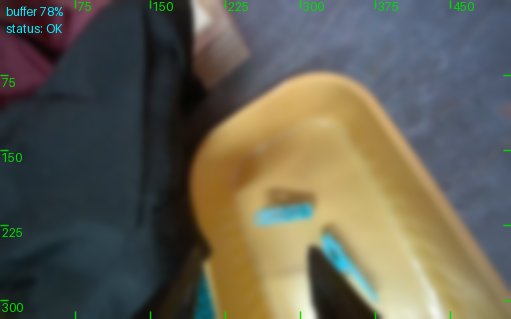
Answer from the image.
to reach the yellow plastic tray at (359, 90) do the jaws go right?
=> yes
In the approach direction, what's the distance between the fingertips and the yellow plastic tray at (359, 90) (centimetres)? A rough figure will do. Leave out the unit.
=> 6
